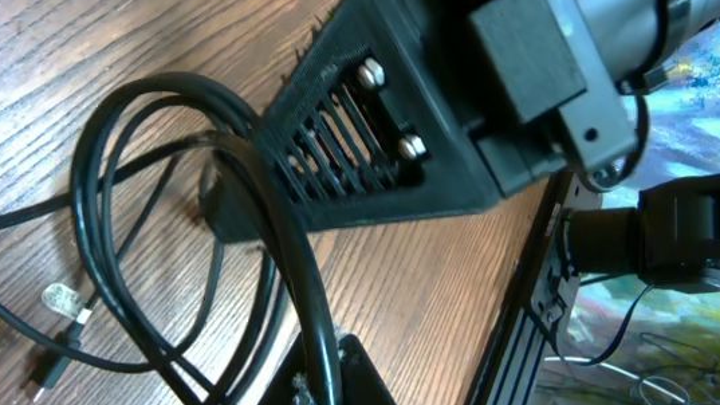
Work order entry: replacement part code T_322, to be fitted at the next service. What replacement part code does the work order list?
Part code T_322
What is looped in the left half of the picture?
It is a black cable.
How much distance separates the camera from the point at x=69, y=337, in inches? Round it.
~7 in
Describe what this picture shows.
A black slotted gripper part is over a wood-grained surface beside loops of black cable, with more robot hardware and a colourful painted-looking surface at the right.
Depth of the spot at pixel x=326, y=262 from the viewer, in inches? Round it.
~11 in
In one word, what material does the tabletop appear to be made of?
Wood
